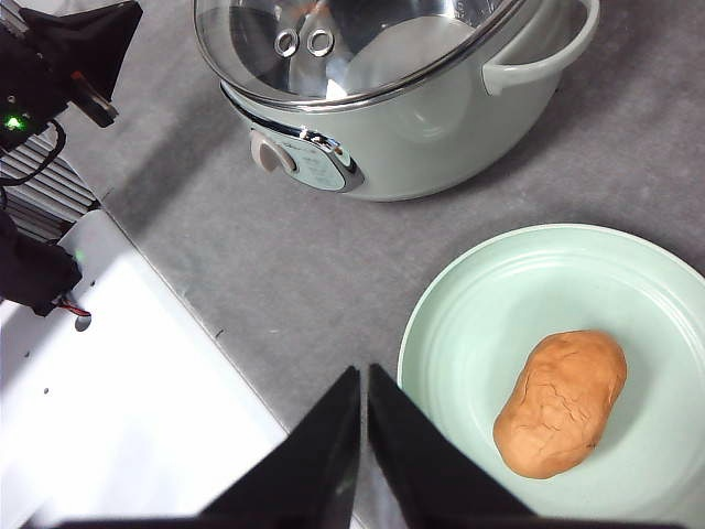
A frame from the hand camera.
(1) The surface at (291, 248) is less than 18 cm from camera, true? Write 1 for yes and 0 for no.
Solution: 0
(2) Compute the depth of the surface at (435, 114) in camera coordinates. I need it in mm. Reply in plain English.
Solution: The surface at (435, 114) has a depth from the camera of 290 mm.
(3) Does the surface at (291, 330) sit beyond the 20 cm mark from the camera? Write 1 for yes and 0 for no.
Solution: 1
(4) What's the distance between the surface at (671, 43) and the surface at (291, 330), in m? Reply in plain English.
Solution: The distance from the surface at (671, 43) to the surface at (291, 330) is 0.359 m.
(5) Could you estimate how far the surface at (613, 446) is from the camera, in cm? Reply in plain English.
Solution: From the viewpoint of this photo, the surface at (613, 446) is 29.4 cm away.
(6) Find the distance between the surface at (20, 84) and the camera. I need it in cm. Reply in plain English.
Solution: The surface at (20, 84) sits 33.7 cm from the camera.
